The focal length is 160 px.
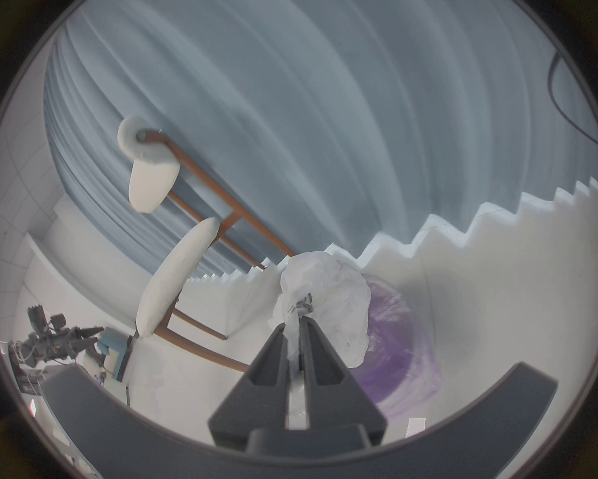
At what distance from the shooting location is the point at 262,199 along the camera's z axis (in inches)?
18.33

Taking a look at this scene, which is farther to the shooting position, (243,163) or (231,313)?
(231,313)

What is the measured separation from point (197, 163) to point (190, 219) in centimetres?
38.8

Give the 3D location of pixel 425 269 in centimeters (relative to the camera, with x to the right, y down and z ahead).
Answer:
(38.3, 9.1, 40.4)

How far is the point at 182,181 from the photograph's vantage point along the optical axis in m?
0.508

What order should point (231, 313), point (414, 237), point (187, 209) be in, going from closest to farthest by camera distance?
point (414, 237), point (187, 209), point (231, 313)

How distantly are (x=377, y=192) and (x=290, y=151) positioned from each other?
26.1 centimetres

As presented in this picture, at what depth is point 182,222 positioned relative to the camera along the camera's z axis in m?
0.662

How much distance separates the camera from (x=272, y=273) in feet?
2.657

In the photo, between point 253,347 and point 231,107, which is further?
point 253,347

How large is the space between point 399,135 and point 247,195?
0.414 metres

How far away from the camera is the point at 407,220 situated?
39.5 cm

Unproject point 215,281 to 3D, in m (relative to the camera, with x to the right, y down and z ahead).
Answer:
(-0.625, 0.315, 1.110)

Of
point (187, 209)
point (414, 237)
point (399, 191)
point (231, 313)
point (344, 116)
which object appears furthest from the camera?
point (231, 313)

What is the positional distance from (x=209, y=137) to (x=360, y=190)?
434 mm

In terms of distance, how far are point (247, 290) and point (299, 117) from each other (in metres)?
0.823

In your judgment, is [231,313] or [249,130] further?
[231,313]

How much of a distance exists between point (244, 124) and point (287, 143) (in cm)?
16.1

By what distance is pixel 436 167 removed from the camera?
0.323 meters

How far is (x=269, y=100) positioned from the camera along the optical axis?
25.5 centimetres

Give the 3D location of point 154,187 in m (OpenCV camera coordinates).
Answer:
(-0.505, -0.182, 0.433)

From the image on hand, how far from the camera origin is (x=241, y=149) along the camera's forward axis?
0.390 meters

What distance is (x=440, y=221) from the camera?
43.6 cm
